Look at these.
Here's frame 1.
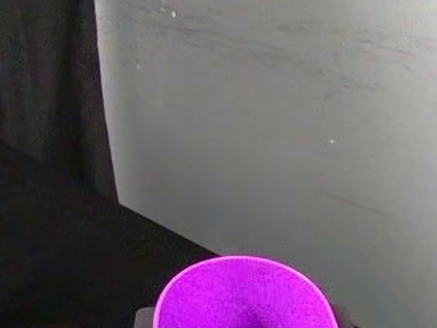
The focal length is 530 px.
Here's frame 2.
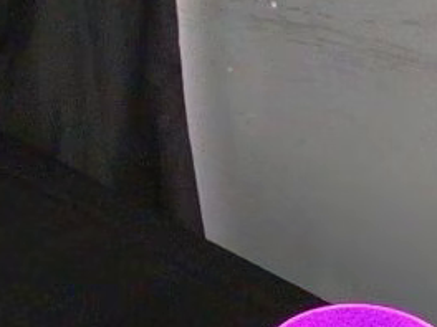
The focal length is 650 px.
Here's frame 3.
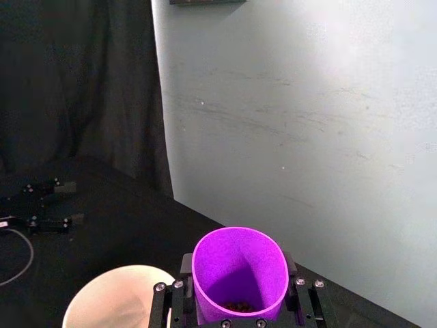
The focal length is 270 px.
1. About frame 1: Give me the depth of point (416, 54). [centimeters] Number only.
67.1
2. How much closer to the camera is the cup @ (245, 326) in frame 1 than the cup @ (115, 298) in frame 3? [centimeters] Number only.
19.7
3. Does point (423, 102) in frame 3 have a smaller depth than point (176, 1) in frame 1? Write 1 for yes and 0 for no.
1
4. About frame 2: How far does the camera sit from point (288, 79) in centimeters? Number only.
92.0
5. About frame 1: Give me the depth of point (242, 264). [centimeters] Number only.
16.0
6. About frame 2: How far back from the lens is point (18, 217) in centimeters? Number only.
73.5
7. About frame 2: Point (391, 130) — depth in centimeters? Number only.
81.8
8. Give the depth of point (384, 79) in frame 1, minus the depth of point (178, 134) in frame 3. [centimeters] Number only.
-31.3
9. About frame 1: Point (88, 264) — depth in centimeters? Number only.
56.8
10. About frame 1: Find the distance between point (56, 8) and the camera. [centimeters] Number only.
89.9
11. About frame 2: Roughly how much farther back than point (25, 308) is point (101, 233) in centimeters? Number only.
10.2
